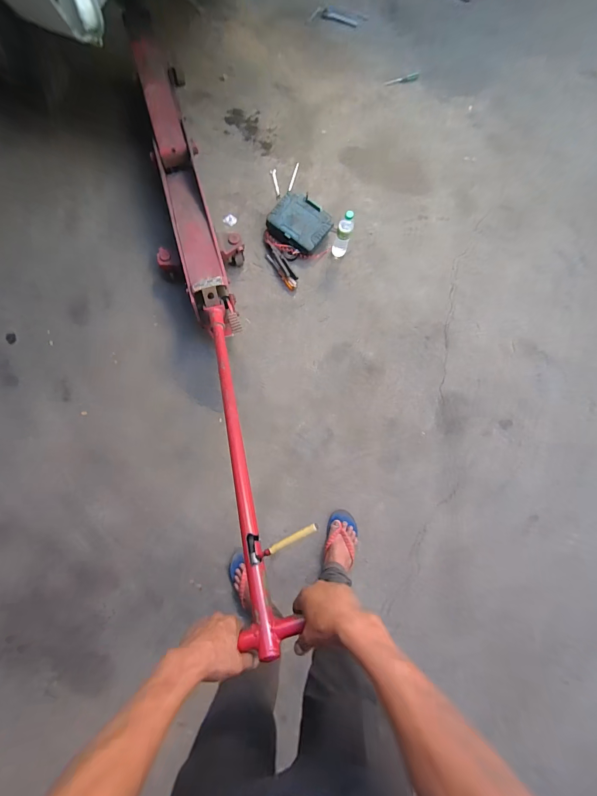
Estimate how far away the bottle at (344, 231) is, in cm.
134.3
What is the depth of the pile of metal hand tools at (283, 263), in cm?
140.8
